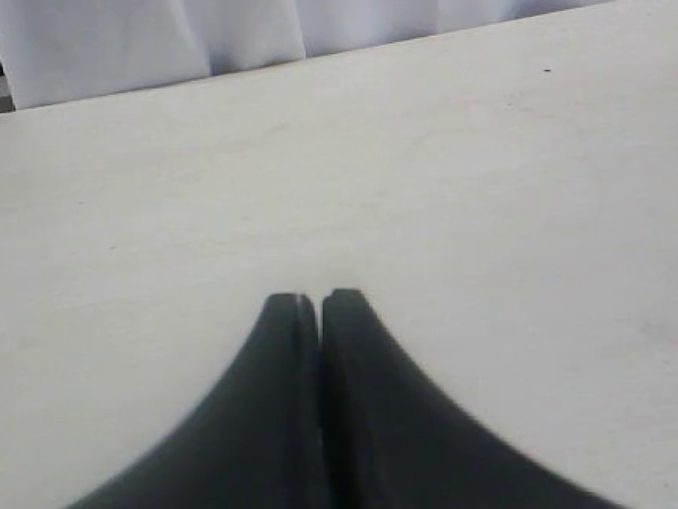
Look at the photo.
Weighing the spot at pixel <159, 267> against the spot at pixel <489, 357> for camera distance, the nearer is the spot at pixel <489, 357>.
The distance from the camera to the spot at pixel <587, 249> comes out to 42.7 centimetres.
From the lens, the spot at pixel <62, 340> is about 41.8 centimetres away.
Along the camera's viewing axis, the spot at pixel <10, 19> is 59.4 centimetres out.
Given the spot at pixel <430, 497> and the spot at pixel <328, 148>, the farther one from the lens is the spot at pixel <328, 148>.
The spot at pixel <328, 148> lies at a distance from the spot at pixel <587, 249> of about 19.8 centimetres.
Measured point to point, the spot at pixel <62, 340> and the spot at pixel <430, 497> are 38.9 centimetres apart.
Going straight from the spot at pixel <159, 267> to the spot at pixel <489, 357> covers 20.2 centimetres.
